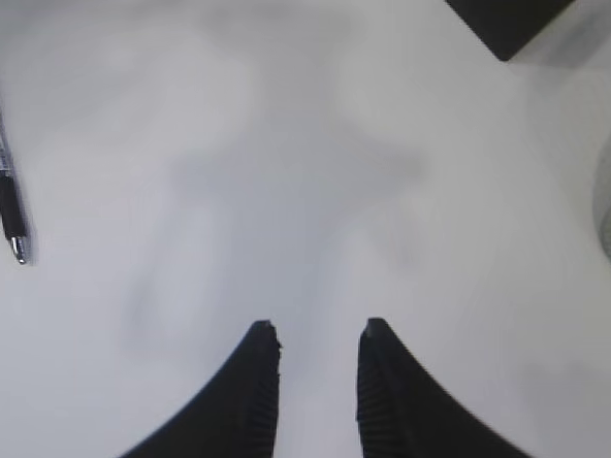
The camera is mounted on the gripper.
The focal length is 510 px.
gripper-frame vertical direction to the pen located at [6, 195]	down
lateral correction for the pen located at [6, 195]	left
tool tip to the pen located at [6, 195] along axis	196mm
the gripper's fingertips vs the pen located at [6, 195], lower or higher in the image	lower
